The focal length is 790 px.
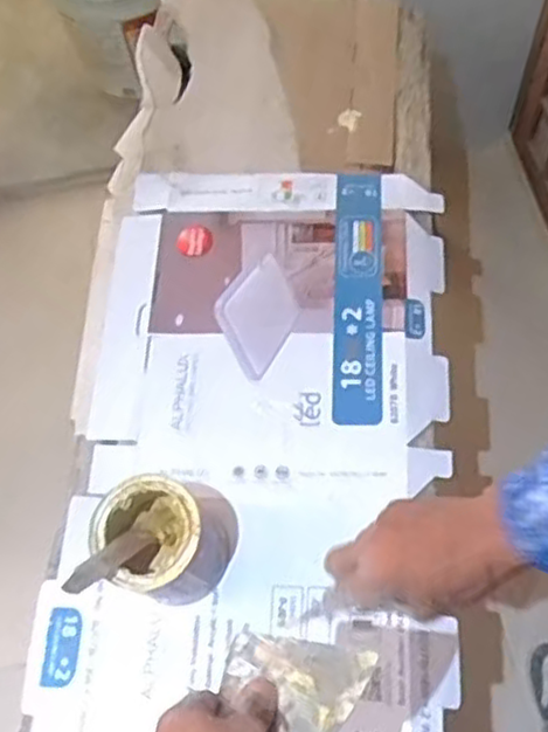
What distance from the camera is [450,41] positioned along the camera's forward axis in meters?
1.558

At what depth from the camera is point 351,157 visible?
1.115 meters

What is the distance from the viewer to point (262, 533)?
903 millimetres

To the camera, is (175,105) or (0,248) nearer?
(175,105)

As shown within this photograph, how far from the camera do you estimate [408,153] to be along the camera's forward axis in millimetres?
1098

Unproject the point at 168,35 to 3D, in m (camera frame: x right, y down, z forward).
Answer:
(-0.166, -0.520, 1.227)

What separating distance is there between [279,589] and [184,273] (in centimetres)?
42.3

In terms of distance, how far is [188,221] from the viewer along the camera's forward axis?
1.070 meters

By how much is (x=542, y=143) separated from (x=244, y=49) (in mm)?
674

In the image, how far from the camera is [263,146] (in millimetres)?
1138

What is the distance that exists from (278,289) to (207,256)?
0.372 ft

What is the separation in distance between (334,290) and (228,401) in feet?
0.641

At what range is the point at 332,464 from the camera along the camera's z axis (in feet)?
3.024

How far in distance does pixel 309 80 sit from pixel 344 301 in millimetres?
370

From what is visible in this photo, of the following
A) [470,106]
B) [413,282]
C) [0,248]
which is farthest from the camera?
[0,248]

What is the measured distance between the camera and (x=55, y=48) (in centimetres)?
197.6

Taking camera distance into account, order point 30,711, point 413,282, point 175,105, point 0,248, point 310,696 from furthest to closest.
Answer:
point 0,248 → point 175,105 → point 413,282 → point 30,711 → point 310,696

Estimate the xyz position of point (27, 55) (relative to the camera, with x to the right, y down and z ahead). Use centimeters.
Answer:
(-61.7, -77.7, 196.7)

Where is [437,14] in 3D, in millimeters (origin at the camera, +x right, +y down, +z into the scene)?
(324, -697, 1522)

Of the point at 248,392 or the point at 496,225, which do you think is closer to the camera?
the point at 248,392

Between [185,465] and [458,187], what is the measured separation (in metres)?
1.047

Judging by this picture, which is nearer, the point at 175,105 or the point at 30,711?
the point at 30,711

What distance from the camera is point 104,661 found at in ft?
2.898
